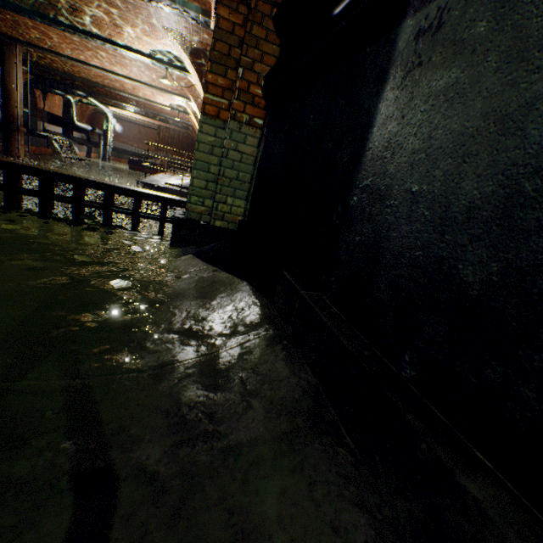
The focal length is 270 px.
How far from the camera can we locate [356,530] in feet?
2.06

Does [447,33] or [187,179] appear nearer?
[447,33]

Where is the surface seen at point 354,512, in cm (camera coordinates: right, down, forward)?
(20, 58, 66)

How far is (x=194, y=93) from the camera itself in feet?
47.0

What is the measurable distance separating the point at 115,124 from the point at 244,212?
46.7 metres

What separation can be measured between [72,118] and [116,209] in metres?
31.3

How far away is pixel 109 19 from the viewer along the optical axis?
882 cm

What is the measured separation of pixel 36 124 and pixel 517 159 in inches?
1394

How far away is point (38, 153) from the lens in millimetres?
21438

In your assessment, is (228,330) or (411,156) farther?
(228,330)

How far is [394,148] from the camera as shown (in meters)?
1.01

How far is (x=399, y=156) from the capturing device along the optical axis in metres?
0.98

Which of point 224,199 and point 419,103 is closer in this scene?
point 419,103

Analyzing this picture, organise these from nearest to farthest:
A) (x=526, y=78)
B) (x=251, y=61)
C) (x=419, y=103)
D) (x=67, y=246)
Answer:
(x=526, y=78) < (x=419, y=103) < (x=251, y=61) < (x=67, y=246)

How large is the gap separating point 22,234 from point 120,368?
2.77 m

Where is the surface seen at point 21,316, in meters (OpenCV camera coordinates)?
(-1.59, 0.29, 1.73)

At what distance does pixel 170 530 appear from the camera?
27.9 inches

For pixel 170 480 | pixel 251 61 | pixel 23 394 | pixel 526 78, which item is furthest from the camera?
pixel 251 61

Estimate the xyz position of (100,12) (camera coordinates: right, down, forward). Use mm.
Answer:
(-5402, -8189, 8578)

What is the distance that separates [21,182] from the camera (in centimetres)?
297

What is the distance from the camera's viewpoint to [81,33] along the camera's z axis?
9.62 meters

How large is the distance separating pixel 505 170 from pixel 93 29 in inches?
543

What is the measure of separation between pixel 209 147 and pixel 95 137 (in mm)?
46999
